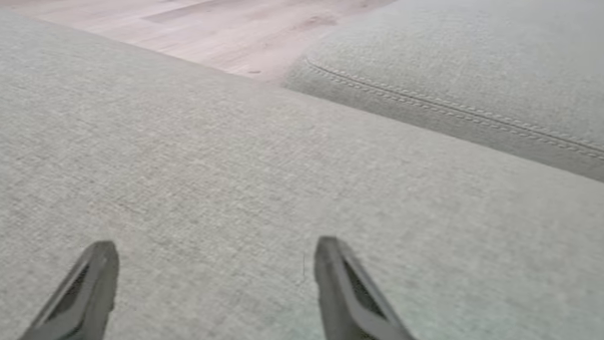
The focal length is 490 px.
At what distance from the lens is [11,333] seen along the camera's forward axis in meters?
0.098

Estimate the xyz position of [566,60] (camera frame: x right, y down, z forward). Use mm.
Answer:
(217, -90, 463)

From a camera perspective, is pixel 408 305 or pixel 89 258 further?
pixel 408 305

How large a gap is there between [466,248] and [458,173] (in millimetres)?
59

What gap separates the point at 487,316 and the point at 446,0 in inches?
21.87

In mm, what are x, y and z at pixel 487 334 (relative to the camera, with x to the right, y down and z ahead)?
(45, 41, 127)

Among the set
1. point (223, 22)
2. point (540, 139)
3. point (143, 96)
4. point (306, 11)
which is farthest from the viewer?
point (306, 11)

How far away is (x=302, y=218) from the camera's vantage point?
157 mm

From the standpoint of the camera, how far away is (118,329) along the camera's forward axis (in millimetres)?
105

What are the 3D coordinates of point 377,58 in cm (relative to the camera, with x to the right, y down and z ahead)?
(6.4, -9.7, 46.2)

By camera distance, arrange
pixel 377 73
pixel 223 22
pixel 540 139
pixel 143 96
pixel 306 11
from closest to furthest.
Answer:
pixel 143 96 → pixel 540 139 → pixel 377 73 → pixel 223 22 → pixel 306 11

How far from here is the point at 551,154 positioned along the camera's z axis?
1.301 feet

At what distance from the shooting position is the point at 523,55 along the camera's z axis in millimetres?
465

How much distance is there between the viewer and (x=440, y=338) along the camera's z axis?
123 millimetres

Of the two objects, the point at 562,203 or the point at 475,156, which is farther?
the point at 475,156

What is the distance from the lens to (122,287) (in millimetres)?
116

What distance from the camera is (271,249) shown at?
0.140 m

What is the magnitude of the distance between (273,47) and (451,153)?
1.444 meters

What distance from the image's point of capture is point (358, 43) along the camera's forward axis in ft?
1.593

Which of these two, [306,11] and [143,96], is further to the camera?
[306,11]

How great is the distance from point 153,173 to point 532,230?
12.9 cm

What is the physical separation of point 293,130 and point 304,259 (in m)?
0.096

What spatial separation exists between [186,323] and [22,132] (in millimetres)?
115
